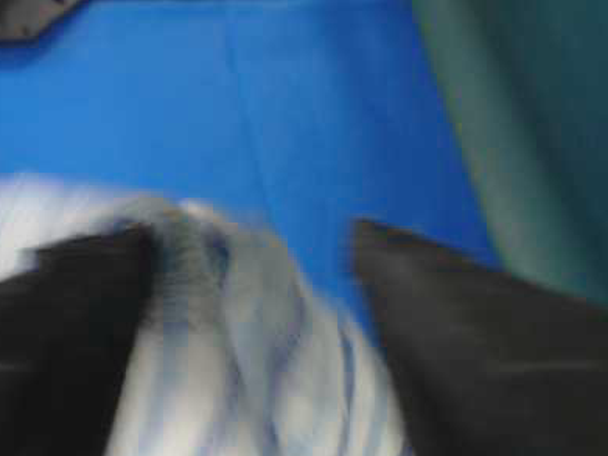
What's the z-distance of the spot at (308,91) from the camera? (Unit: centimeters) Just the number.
72.1
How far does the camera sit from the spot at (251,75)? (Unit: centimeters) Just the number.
71.8
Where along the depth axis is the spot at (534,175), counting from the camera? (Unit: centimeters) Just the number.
63.7
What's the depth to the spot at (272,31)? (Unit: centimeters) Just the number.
74.4
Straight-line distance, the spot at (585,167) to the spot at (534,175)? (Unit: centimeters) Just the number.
4.5
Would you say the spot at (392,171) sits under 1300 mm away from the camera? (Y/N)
Y
